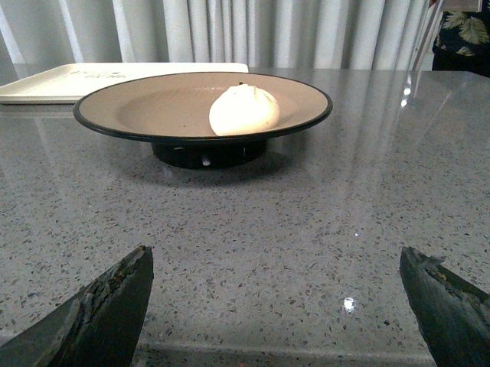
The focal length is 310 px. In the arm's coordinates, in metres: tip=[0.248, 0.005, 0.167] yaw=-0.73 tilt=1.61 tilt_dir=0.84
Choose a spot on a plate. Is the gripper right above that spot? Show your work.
Plate: at (162, 110)
Going straight down, the gripper lands at: (268, 348)
Offset right in the picture ~ -0.095 m
Offset up in the picture ~ 0.241 m
Picture right, in the arm's axes = (cos(yaw), sin(yaw)) = (cos(-0.73), sin(-0.73)) = (0.745, -0.667)
Picture up, in the arm's axes = (-sin(yaw), cos(yaw)) = (0.667, 0.745)
Move = offset right * picture right + offset up * picture up = -0.095 * (0.745, -0.667) + 0.241 * (0.667, 0.745) = (0.090, 0.243) m
Target = tip + move = (0.248, 0.005) + (0.090, 0.243) = (0.338, 0.248) m
Length of the move = sqrt(0.090**2 + 0.243**2) = 0.259 m
Lined up (within 0.02 m)? 0.259 >= 0.02, so no
